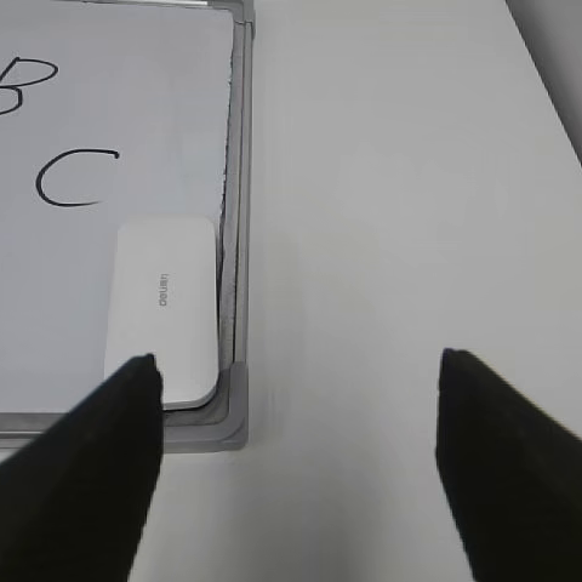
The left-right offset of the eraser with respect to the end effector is 7.2 cm left.
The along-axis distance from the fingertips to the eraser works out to 19.5 cm.
